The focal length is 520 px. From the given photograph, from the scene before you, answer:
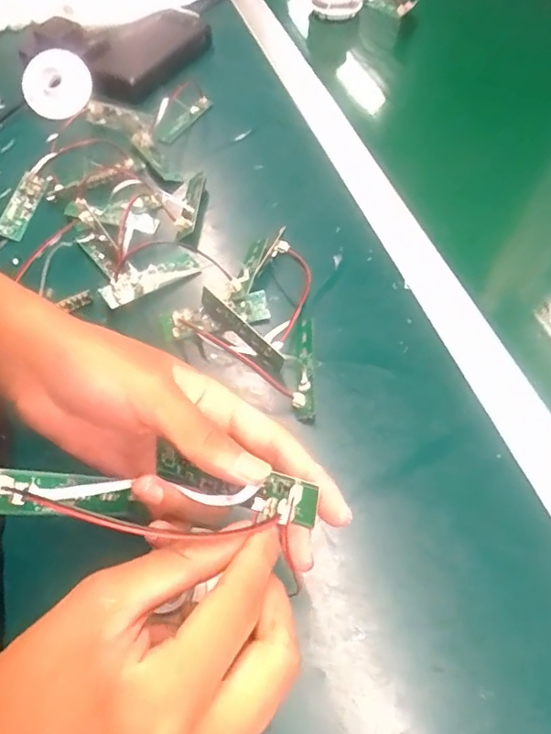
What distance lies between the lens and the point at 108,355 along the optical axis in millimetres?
225

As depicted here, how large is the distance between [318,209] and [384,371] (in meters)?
0.174

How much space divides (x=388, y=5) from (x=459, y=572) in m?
0.553

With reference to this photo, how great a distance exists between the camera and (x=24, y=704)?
6.25 inches

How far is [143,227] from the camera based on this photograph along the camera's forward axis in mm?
457

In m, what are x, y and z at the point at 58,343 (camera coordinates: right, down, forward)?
(-0.097, -0.010, 0.234)

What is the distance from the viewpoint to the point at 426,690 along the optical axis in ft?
0.905

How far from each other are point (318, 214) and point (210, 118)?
0.173 meters

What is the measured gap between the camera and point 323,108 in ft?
1.802

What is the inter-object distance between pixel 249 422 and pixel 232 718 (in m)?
0.113

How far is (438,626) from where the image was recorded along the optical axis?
0.954ft

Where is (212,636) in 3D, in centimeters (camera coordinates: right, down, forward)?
(-2.0, 8.7, 16.9)

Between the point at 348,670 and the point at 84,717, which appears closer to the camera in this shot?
the point at 84,717

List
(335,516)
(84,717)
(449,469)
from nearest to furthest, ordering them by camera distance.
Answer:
(84,717)
(335,516)
(449,469)

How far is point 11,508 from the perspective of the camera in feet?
0.689

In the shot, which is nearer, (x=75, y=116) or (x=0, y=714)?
(x=0, y=714)

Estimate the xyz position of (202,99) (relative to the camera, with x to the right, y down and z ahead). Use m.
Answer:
(-0.074, -0.271, 0.528)

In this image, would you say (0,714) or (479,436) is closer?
(0,714)

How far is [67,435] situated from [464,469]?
242 mm

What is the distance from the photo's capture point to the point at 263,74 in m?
0.558

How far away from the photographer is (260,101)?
53.2 cm

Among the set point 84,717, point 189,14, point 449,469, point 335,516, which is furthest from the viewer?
point 189,14

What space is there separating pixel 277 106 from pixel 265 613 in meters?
0.487
